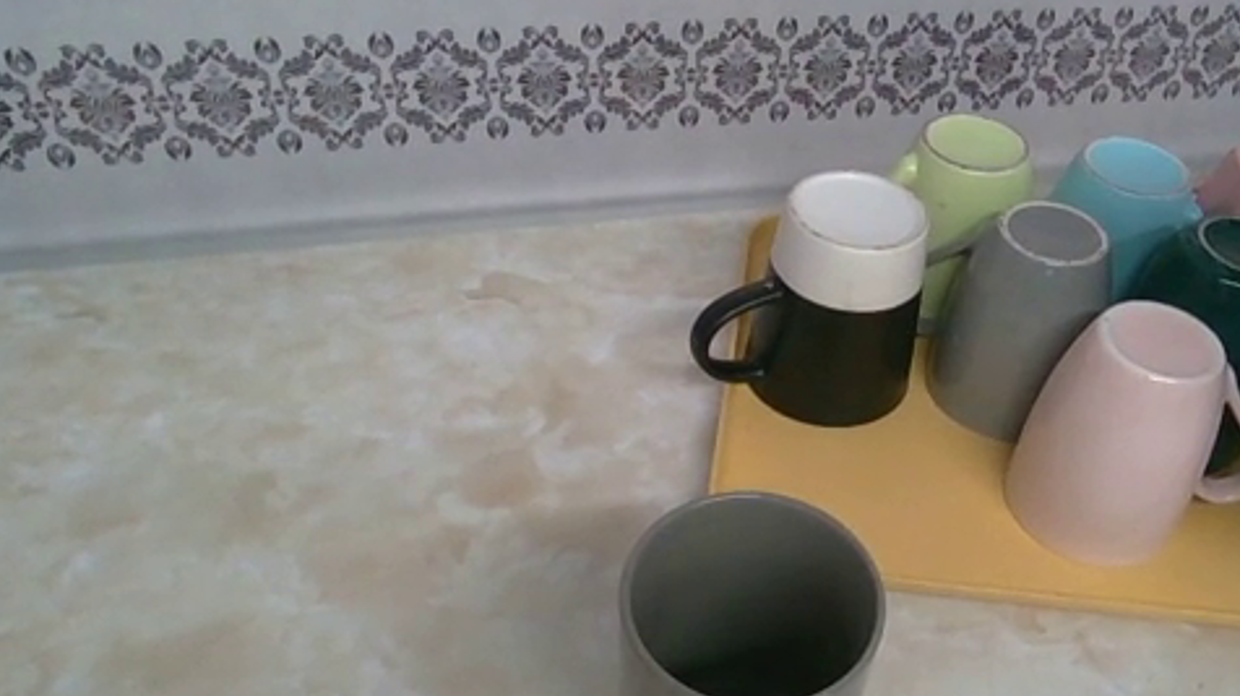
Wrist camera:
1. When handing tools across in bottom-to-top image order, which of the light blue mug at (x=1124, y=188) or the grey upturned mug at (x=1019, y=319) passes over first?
the grey upturned mug
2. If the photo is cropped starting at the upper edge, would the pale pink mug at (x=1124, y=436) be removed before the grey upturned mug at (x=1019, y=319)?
no
